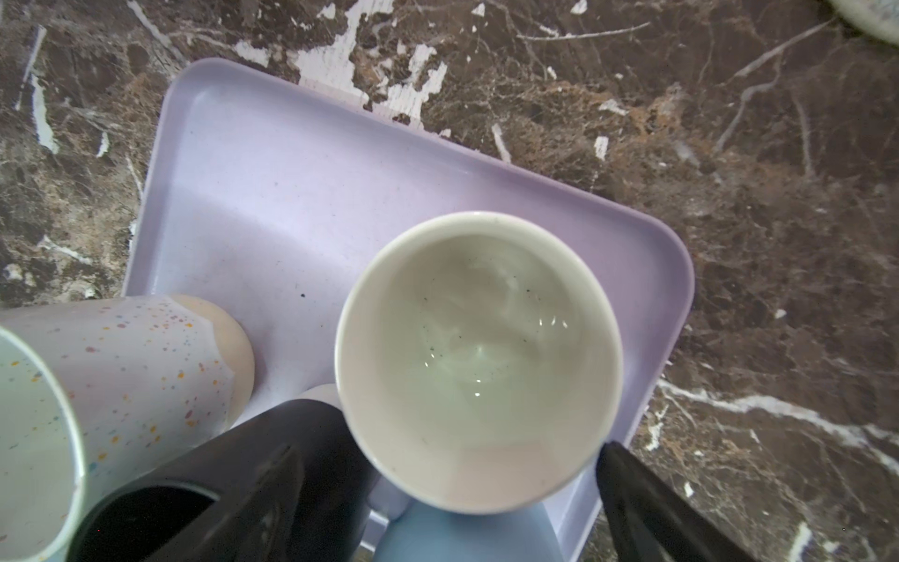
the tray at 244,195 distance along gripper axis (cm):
13.6
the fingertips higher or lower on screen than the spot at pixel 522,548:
higher
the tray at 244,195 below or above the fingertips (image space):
above
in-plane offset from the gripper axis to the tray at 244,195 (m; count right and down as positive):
(-0.122, -0.043)
